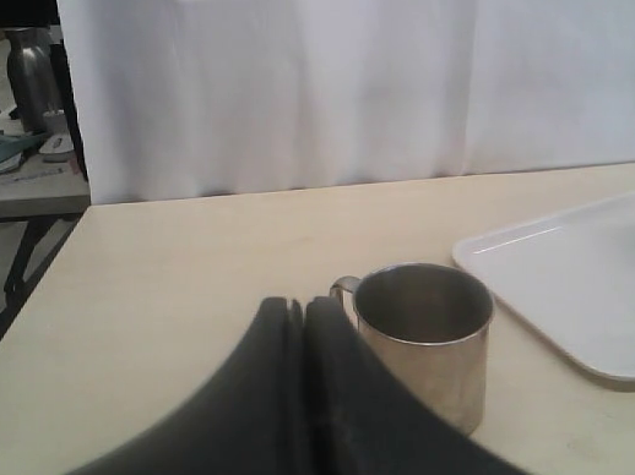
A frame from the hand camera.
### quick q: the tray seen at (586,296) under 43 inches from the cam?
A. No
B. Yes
B

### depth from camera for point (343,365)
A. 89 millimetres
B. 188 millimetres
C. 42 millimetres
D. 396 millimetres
A

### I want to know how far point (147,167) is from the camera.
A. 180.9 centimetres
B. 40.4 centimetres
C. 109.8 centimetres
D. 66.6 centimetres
D

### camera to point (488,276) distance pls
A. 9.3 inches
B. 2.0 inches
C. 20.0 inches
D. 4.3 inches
C

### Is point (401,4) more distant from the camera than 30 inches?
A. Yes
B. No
B

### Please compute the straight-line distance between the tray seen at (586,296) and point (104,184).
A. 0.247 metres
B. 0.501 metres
B

